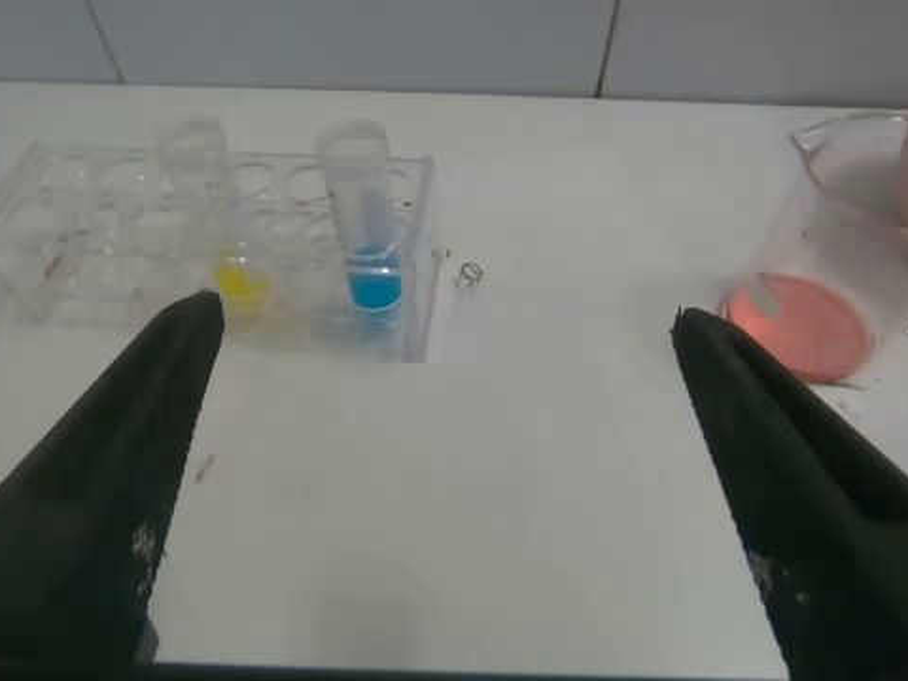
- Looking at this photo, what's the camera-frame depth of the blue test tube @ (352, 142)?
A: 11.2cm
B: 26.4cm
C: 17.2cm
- B
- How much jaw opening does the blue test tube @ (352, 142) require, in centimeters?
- 2.8cm.
